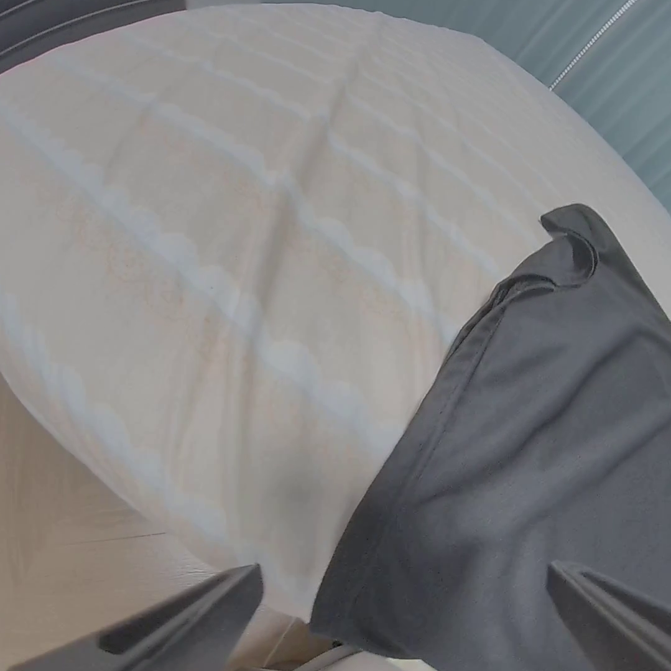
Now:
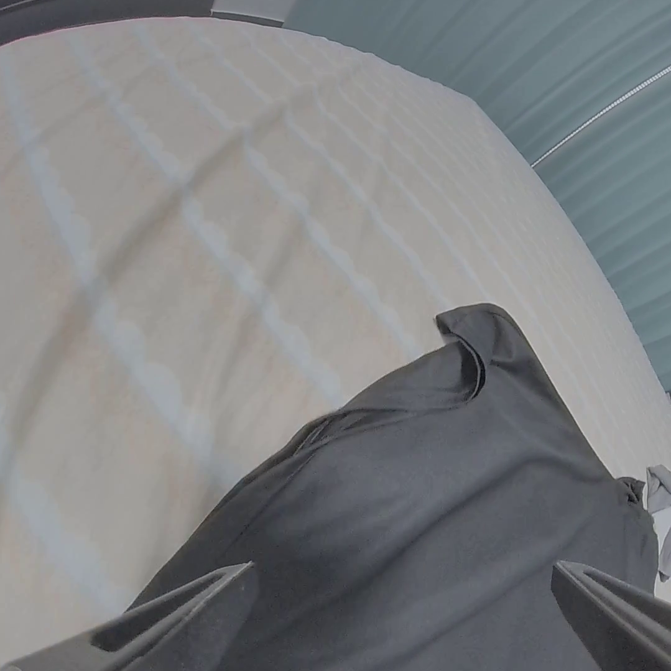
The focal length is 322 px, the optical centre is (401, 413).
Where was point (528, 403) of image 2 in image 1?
[624, 287]
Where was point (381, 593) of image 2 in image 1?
[573, 424]
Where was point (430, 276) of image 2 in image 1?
[523, 187]
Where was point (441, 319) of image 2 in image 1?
[546, 218]
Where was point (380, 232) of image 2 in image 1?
[475, 154]
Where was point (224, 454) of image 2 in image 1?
[439, 313]
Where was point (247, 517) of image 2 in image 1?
[475, 356]
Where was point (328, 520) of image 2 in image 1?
[527, 361]
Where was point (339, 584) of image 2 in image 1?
[546, 413]
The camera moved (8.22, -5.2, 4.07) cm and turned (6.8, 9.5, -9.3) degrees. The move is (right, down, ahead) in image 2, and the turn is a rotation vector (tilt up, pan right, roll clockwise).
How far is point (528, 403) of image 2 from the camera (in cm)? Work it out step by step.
In image 1: (624, 287)
Lens distortion: too large to triangulate
Estimated depth ~ 30.4 cm
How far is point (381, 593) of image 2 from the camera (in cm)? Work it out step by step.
In image 1: (573, 424)
Lens distortion: too large to triangulate
Estimated depth ~ 16.0 cm
